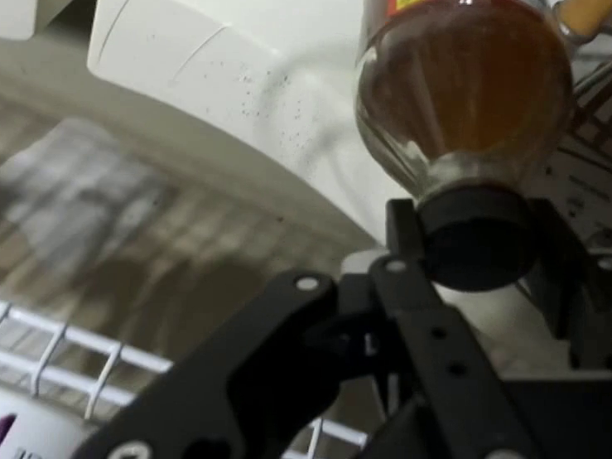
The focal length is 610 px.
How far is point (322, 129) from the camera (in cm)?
45.1
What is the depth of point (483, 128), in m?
0.183
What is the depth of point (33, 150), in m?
0.665
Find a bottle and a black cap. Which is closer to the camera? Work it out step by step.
Bottle: at (463, 97), depth: about 18.5 cm
Black cap: at (474, 217), depth: about 15.1 cm
Comparison: 15.1 < 18.5
Closer to the camera: black cap
